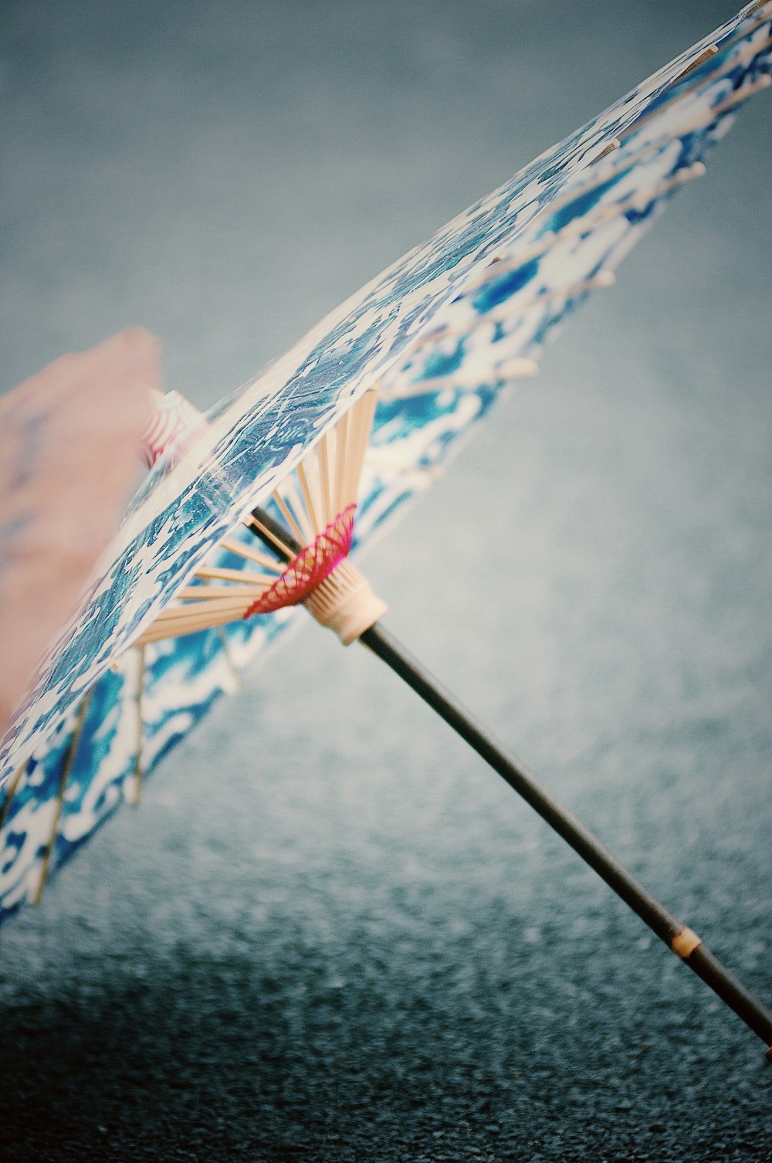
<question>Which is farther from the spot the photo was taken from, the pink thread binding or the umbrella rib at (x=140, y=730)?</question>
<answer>the umbrella rib</answer>
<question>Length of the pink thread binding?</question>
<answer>3.6 inches</answer>
